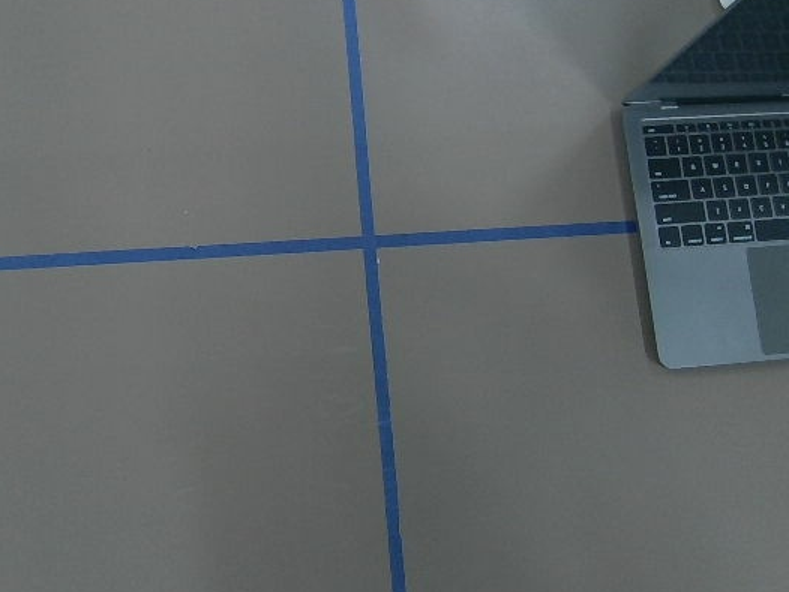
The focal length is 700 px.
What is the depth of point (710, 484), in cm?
53.2
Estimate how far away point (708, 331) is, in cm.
54.2
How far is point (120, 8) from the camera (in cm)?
54.7
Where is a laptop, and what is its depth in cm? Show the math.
Position in the image: (707, 123)
Opposite edges: (705, 30), (705, 364)
Apparent span = 364 - 30 = 334 px
Real span ~ 25.0 cm
Distance = focal length * real span / apparent span = 700 * 25.0 / 334 = 52.4 cm
